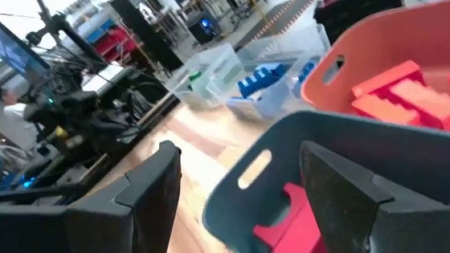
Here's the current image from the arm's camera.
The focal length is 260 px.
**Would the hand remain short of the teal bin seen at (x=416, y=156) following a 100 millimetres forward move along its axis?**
nope

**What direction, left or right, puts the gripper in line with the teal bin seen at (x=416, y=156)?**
right

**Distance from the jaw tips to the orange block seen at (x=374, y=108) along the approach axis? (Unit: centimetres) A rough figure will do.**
14 centimetres

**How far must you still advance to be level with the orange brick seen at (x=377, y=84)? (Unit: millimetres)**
174 millimetres

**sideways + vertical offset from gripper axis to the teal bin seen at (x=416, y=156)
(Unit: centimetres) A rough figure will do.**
13 centimetres right; 3 centimetres down

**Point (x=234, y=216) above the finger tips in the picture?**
nope

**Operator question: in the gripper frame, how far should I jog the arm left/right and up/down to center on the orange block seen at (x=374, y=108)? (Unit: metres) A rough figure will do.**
0.15 metres right; 0.03 metres down

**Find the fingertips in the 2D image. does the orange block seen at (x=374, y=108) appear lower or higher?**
higher

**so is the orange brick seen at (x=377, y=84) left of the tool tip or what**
nope

